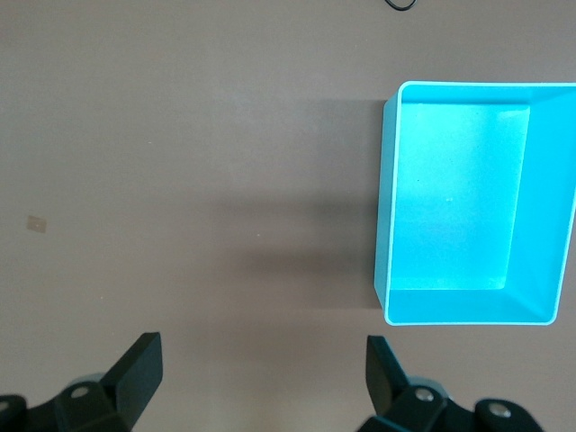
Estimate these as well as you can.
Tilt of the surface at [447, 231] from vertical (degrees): 90
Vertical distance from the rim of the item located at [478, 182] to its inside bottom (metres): 0.104
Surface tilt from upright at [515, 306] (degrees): 3
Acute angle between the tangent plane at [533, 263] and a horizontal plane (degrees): 90
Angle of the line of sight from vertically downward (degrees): 10
